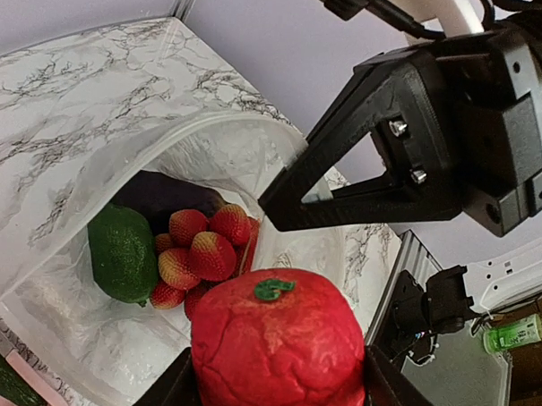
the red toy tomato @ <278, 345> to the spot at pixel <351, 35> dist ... 21.0 inches
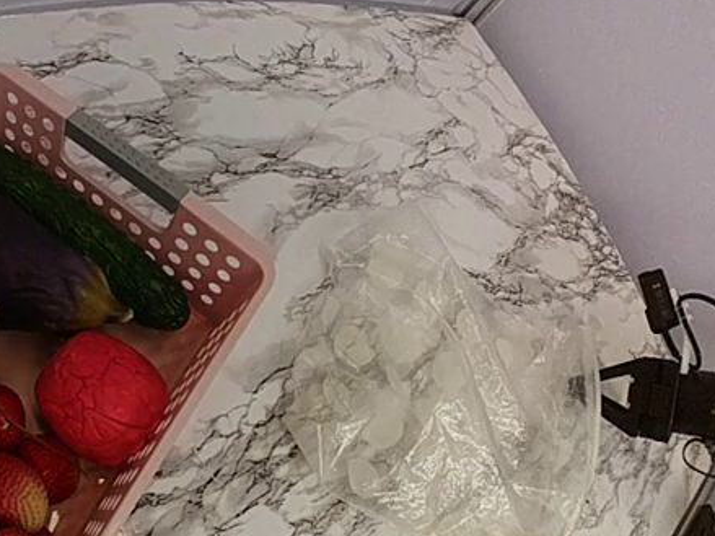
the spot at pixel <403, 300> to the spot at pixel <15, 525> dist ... 11.6 inches
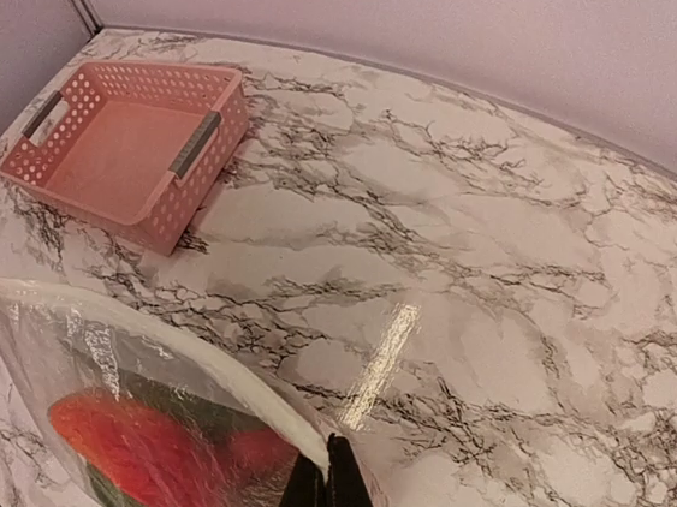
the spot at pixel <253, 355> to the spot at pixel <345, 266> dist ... 4.7 inches
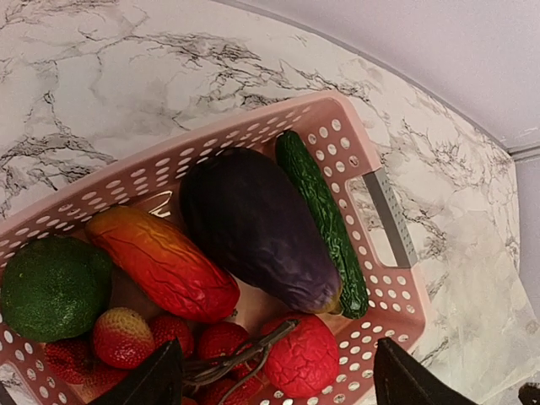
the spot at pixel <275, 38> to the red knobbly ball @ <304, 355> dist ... 11.9 inches
